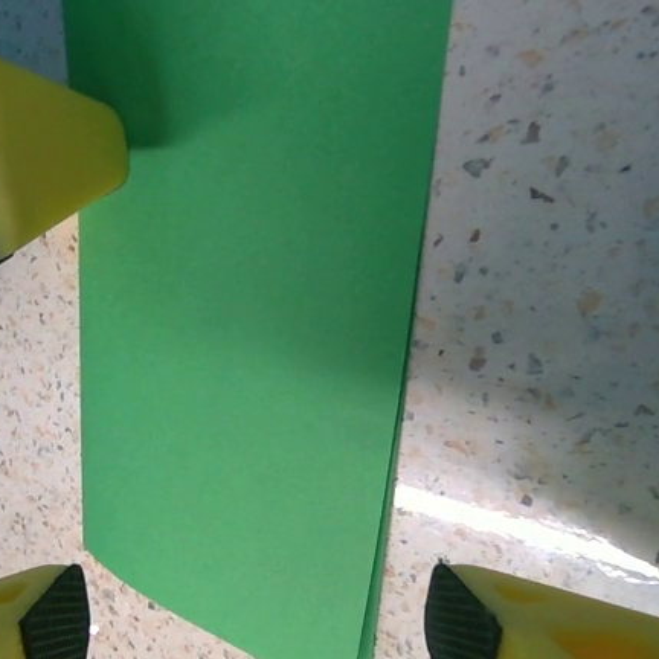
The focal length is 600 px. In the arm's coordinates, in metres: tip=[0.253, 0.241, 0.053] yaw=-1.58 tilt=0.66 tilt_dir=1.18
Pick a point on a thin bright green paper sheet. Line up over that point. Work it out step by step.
Thin bright green paper sheet: at (250, 267)
Spot straight below the gripper: (379, 492)
Error right in the picture ≈ -0.032 m
Error up in the picture ≈ 0.048 m
Picture right, in the arm's axes = (cos(yaw), sin(yaw)) = (cos(-1.58), sin(-1.58)) = (-0.009, -1.000)
Picture up, in the arm's axes = (-sin(yaw), cos(yaw)) = (1.000, -0.009)
Move = error right · picture right + error up · picture up = -0.032 · (-0.009, -1.000) + 0.048 · (1.000, -0.009) = (0.048, 0.032) m
Goal = tip + move = (0.253, 0.241) + (0.048, 0.032) = (0.301, 0.273) m
Length of the move = √(0.048² + 0.032²) = 0.058 m
Lined up to begin with (within 0.02 m)? 0.058 ≥ 0.02, so no
